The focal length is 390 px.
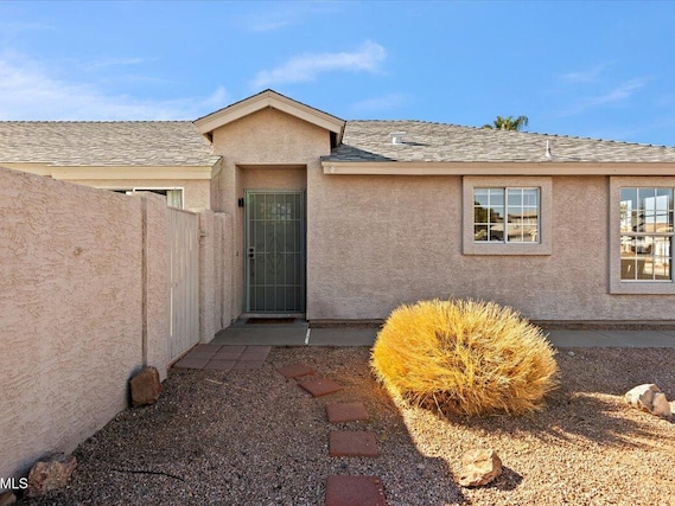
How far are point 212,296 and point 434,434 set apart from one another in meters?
4.97

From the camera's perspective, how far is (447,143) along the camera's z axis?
10111 millimetres

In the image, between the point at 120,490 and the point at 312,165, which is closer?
the point at 120,490

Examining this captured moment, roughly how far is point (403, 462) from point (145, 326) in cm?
331

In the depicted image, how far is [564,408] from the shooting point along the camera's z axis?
4.56 metres

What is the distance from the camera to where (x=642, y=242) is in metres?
9.06

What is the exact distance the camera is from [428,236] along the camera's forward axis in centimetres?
872

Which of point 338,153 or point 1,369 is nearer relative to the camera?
point 1,369

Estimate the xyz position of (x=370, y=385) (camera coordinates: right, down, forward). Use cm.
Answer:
(43, 175, 517)

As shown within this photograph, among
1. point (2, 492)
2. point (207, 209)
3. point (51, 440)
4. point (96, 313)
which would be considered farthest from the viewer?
point (207, 209)

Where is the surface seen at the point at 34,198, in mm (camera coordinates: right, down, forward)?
(-2316, -418, 2886)

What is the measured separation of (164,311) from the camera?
519 cm

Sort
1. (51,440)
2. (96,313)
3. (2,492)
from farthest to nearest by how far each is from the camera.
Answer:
(96,313)
(51,440)
(2,492)

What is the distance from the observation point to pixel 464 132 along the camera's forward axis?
38.1 feet

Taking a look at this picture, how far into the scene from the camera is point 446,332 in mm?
4565

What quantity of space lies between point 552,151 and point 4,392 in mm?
10665

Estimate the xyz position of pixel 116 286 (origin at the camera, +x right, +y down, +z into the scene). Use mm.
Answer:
(-2370, 356, 4084)

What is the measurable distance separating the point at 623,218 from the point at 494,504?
848 centimetres

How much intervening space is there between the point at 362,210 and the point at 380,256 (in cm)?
110

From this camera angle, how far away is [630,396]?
4706 mm

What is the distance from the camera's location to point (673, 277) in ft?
29.6

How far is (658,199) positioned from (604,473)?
8209mm

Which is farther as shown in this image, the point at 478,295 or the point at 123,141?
the point at 123,141
